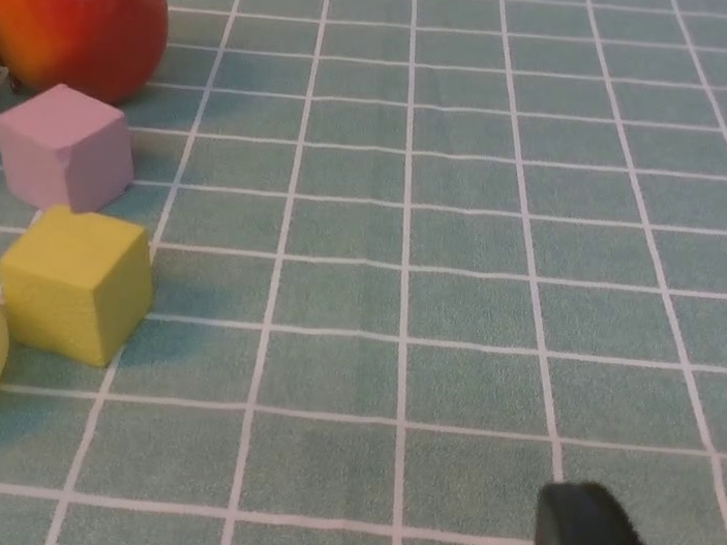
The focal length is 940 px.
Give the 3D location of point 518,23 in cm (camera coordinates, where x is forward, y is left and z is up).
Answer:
(51.2, -8.1, 13.1)

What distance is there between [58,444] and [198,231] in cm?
11.2

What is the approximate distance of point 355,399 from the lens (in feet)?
0.988

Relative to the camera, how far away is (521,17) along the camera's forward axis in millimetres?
519

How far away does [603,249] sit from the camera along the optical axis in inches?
14.60

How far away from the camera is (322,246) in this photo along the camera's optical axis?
35.9 centimetres

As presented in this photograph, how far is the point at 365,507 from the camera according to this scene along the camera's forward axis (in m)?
0.270

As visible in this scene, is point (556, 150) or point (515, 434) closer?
point (515, 434)

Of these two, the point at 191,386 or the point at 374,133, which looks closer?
the point at 191,386

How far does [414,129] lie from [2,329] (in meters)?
0.215

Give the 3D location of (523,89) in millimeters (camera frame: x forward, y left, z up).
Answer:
(461, -76, 87)

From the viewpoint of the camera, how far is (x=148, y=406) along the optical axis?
0.957ft

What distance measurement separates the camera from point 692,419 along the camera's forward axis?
12.08 inches

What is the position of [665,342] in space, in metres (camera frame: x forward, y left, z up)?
(0.334, -0.105, -0.025)

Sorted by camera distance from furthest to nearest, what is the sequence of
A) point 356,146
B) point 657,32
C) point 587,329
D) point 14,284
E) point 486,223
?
1. point 657,32
2. point 356,146
3. point 486,223
4. point 587,329
5. point 14,284

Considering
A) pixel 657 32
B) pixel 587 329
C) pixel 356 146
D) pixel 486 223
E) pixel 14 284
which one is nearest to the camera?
pixel 14 284

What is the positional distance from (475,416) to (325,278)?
0.264 ft

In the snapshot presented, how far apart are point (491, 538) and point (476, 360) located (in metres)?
0.070

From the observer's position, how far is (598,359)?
0.325 meters

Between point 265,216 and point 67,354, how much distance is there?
0.338 feet

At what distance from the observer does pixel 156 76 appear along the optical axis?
0.448 m

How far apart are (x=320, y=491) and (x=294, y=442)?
0.066ft
